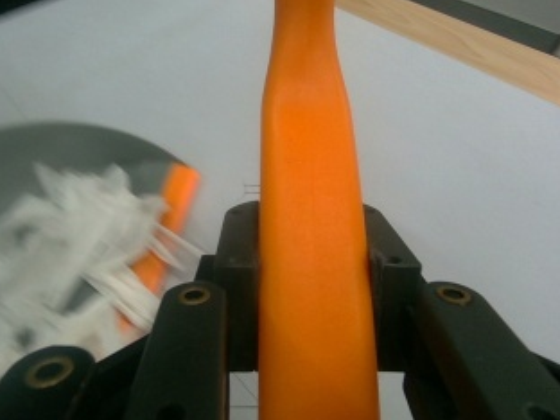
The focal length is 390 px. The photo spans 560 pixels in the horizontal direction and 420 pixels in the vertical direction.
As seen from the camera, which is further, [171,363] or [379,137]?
[379,137]

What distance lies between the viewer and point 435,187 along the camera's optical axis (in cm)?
25.6

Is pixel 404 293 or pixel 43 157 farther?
pixel 43 157

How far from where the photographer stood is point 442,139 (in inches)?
11.13

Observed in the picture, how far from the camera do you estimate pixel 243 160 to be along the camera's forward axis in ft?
0.89

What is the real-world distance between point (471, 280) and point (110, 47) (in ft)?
1.15

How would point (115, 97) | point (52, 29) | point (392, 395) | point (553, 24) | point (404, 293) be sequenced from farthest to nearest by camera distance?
point (553, 24), point (52, 29), point (115, 97), point (392, 395), point (404, 293)

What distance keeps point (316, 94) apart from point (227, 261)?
0.168 feet

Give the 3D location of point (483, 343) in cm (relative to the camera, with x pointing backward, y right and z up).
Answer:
(-5.9, 3.0, -2.0)

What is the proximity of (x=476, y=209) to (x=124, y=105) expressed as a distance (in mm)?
266

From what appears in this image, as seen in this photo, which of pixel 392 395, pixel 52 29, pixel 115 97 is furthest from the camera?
pixel 52 29

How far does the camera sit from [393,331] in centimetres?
7.9

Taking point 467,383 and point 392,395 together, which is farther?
point 392,395

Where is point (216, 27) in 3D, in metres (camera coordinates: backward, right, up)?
(-0.370, -0.061, 0.174)

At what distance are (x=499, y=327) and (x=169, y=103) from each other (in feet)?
0.96

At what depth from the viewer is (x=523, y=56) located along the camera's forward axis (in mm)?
372

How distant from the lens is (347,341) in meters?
0.07

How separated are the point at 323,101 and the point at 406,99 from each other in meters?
0.23

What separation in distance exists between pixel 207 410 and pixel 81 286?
19.7 centimetres

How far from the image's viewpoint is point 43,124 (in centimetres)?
29.3

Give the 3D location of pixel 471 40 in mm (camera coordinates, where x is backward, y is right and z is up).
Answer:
(-389, 187, 167)

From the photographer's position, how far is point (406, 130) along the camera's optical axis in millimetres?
288

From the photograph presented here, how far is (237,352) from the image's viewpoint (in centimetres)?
7.9
